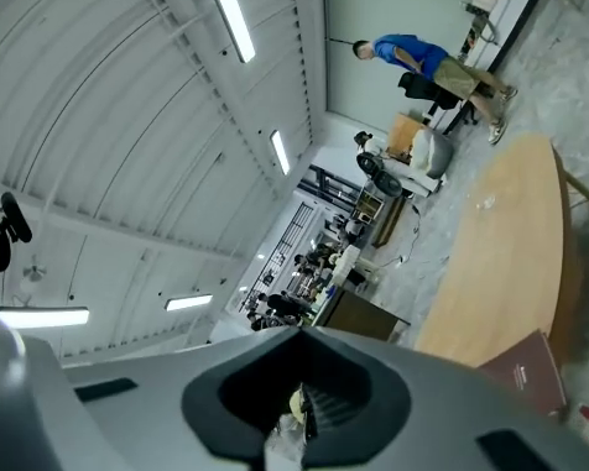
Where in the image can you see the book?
[528, 375]

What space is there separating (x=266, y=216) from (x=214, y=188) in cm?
185.6

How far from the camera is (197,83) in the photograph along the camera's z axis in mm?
1384

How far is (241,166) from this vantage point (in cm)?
268.9

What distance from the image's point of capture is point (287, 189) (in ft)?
13.683

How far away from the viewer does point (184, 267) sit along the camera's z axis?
2.551m

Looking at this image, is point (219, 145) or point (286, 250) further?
point (286, 250)

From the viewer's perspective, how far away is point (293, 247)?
15.023 ft

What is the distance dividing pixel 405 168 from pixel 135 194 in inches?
117.98

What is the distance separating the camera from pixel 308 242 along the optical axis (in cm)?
460.5

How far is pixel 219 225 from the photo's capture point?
113.82 inches

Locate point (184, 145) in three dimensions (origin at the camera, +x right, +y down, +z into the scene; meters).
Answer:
(-1.127, -0.920, 1.670)

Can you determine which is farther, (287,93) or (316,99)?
(316,99)

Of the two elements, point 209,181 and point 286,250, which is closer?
point 209,181

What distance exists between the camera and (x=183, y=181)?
1.894 metres

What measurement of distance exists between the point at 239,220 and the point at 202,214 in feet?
3.130

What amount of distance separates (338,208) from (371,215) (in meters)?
0.993

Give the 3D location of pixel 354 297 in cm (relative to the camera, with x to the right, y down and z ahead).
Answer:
(44.9, 46.8, 133.1)
